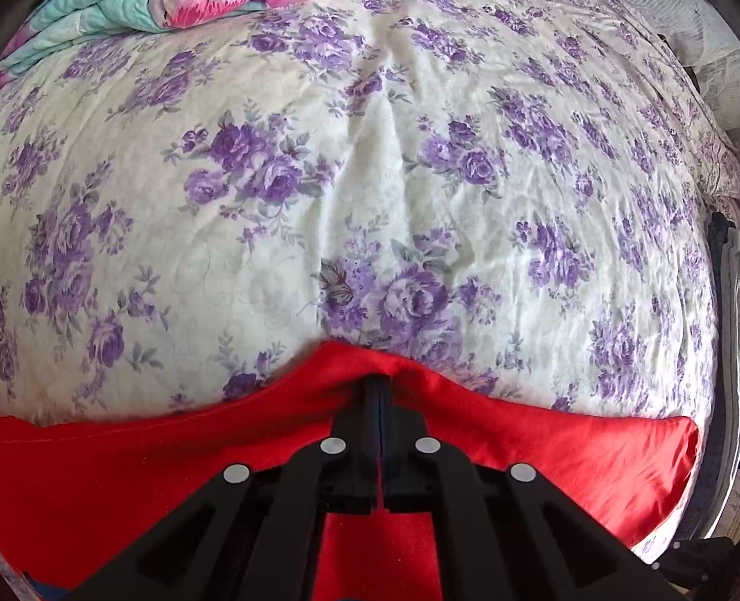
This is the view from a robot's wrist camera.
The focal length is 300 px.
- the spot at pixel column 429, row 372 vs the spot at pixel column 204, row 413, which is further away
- The spot at pixel column 429, row 372.
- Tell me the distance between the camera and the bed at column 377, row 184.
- About 0.122 m.
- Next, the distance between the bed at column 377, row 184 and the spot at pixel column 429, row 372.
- About 0.080 m.
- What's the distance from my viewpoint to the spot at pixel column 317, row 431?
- About 0.102 m.
